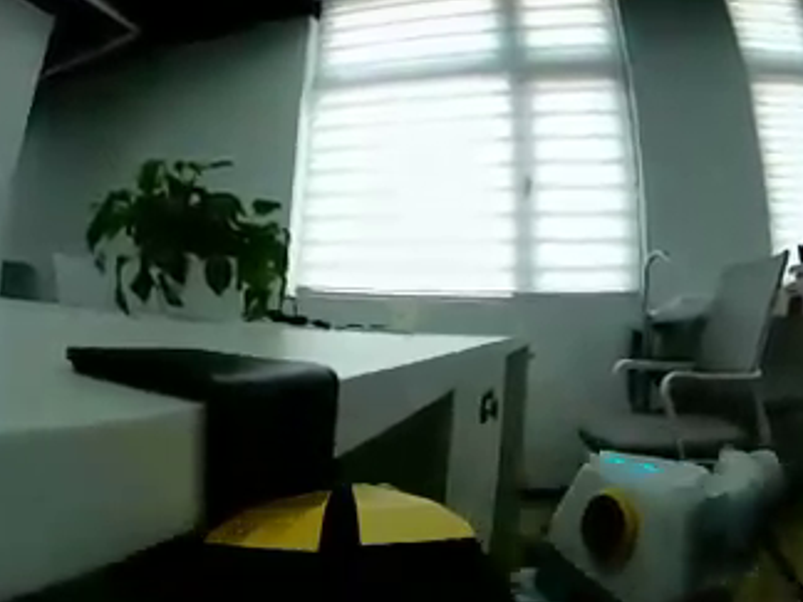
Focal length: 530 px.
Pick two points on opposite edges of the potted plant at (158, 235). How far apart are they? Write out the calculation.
Actual span ≈ 40.5 cm
Opposite edges: (87, 231), (288, 243)
Span in the image = √((288 - 87)² + (243 - 231)²) = 201 px
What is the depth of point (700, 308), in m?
1.528
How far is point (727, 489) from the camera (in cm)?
12.0
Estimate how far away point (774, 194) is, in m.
1.850
